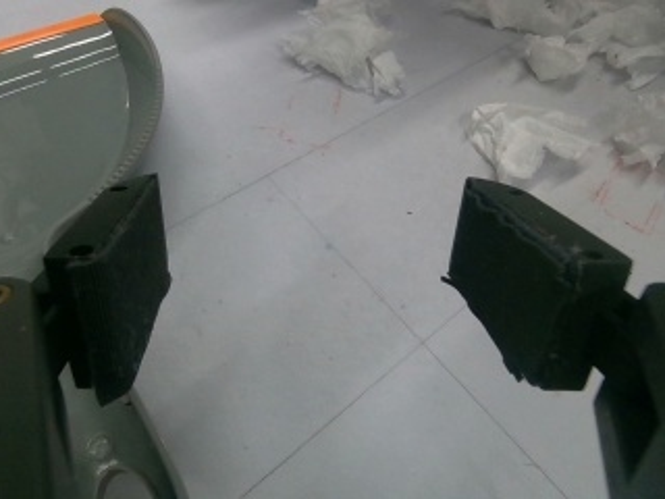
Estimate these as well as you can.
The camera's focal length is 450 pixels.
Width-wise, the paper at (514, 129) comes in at 5.3 cm.
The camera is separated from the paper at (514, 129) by 21.8 cm.
